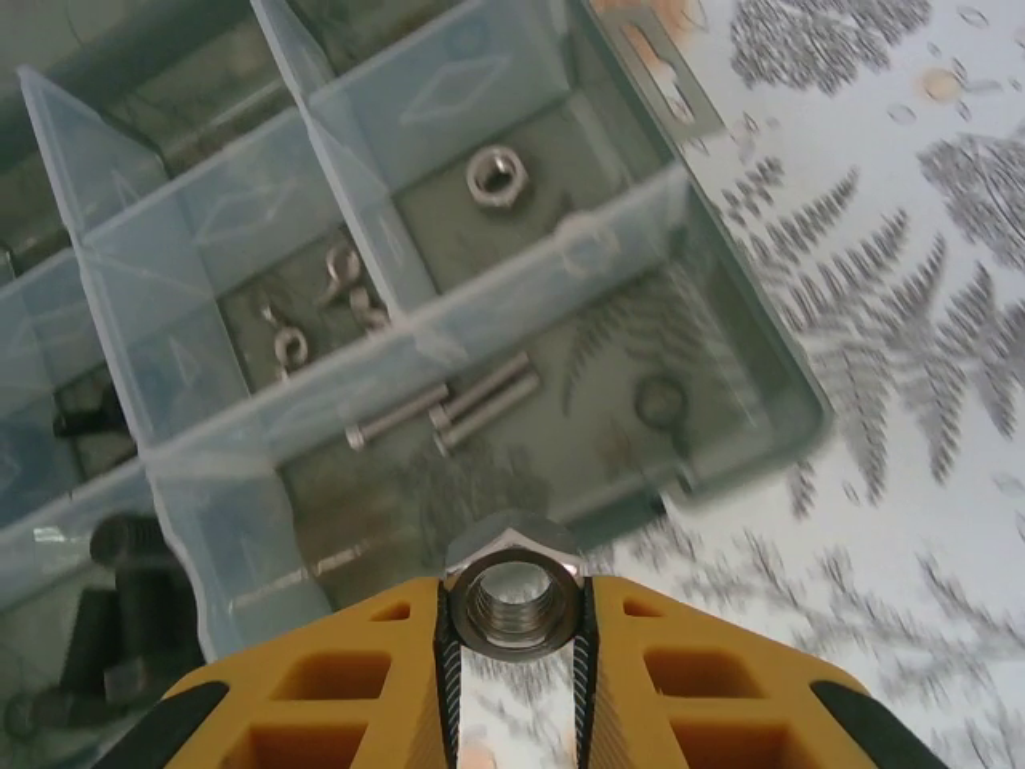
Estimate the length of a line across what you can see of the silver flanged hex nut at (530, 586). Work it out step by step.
Actual span ≈ 1.8 cm
Edge pixels: (446, 586), (582, 586)
Apparent span = 582 - 446 = 136 px
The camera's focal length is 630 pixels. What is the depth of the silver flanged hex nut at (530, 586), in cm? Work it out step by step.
Distance = focal length × actual span / apparent span = 630 × 1.8 / 136 = 8.3 cm
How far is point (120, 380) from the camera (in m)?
0.159
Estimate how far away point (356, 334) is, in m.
0.211
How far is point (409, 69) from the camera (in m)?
0.164
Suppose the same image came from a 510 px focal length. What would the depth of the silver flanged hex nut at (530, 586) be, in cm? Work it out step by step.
Distance = focal length × actual span / apparent span = 510 × 1.8 / 136 = 6.8 cm
